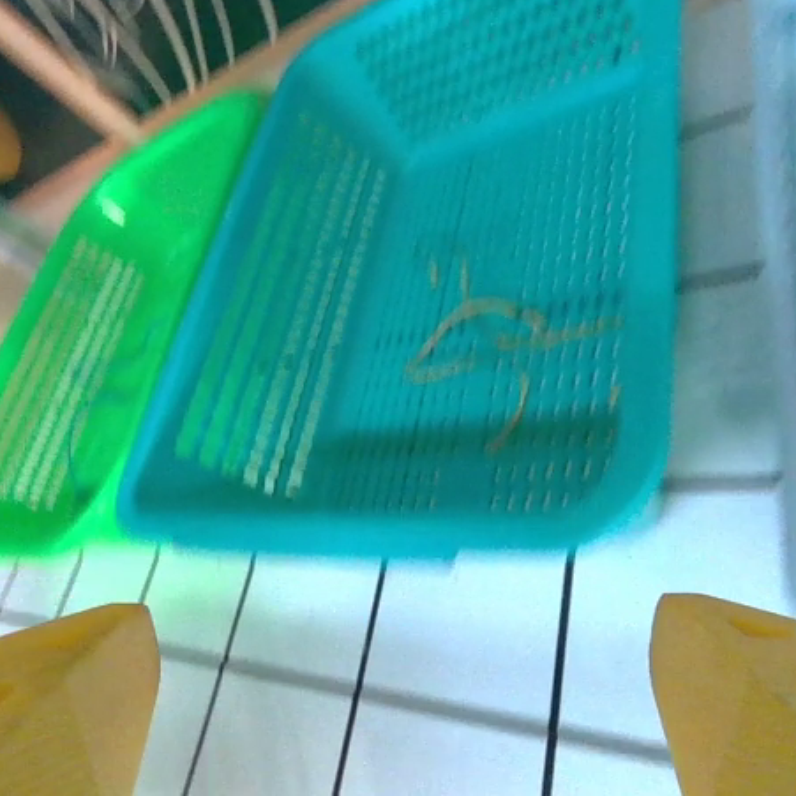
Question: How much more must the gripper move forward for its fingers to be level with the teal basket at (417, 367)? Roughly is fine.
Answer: 0.30 m

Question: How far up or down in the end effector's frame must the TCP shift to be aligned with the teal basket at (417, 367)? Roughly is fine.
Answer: down by 0.10 m

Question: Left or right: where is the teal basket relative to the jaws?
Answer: right

